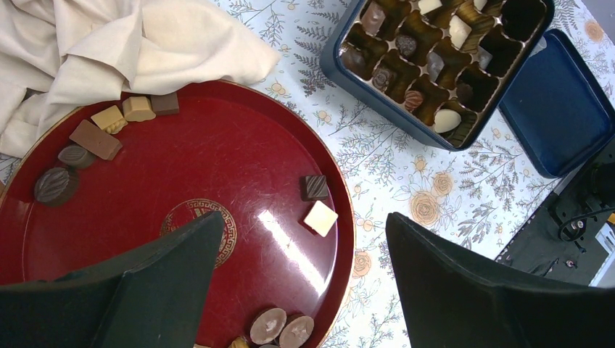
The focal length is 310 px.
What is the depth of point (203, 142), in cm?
31.1
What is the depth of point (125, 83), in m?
0.255
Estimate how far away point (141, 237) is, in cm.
28.2
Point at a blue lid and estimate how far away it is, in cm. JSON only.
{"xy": [556, 108], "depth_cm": 45.5}
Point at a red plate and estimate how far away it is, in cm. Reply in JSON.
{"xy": [218, 157], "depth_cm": 31.2}
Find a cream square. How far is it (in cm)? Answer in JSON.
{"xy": [321, 217], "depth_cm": 31.3}
